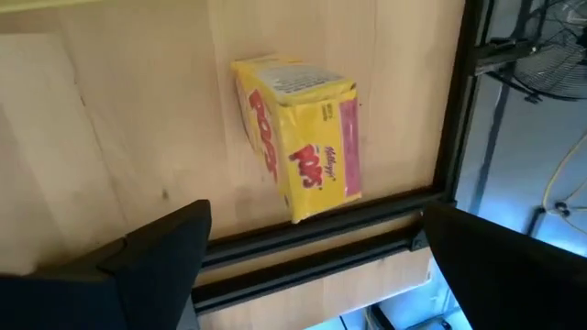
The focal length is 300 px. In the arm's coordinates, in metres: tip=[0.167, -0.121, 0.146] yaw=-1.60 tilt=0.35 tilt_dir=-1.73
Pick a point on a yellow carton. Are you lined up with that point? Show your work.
Yellow carton: at (298, 137)
Where the gripper would land: (276, 159)
Offset right in the image ≈ 0.007 m
Offset up in the image ≈ 0.015 m
Image right, in the arm's axes = (cos(yaw), sin(yaw)) = (cos(-1.60), sin(-1.60)) = (-0.029, -1.000)
Image up, in the arm's axes = (-sin(yaw), cos(yaw)) = (1.000, -0.029)
Move = offset right * image right + offset up * image up = 0.007 * (-0.029, -1.000) + 0.015 * (1.000, -0.029) = (0.015, -0.007) m
New position = tip + move = (0.167, -0.121) + (0.015, -0.007) = (0.182, -0.128) m
Distance to move = sqrt(0.015^2 + (-0.007)^2) = 0.017 m
Lined up (within 0.02 m)? 0.017 < 0.02, so yes
